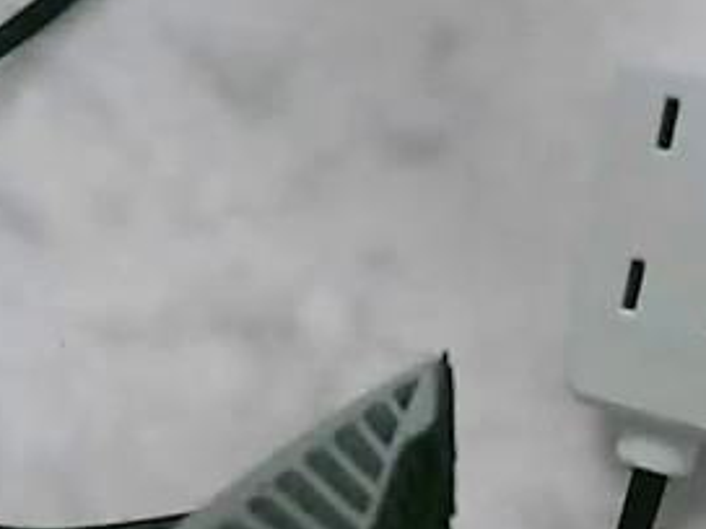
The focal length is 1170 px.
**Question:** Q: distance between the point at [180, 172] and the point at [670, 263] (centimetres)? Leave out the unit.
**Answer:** 9

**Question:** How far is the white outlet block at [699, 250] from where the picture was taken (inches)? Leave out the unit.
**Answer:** 6

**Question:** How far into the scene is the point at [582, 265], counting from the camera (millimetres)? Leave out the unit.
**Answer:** 164

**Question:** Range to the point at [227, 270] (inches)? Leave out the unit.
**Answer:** 8

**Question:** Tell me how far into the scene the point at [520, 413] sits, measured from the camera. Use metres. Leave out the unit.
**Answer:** 0.18

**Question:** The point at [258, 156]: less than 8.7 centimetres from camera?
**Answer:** no

